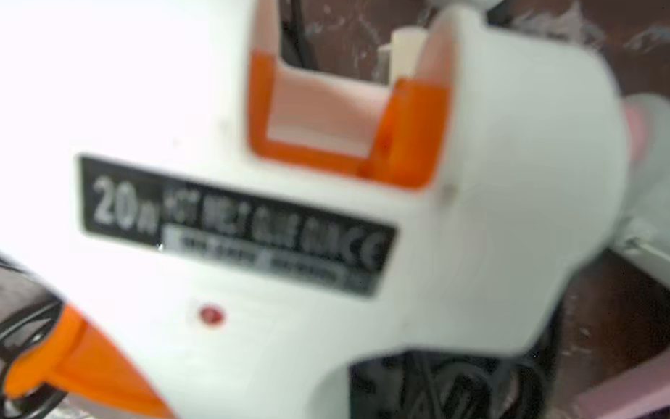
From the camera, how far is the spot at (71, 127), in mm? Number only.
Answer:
41
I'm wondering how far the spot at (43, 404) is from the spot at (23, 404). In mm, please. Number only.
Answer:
6
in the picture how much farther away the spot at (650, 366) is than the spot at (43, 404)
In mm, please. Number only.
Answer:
38
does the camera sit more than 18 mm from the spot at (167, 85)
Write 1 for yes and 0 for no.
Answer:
1
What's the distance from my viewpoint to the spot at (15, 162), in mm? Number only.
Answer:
42
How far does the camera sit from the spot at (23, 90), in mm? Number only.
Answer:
39
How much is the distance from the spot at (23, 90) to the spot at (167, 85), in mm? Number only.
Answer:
13
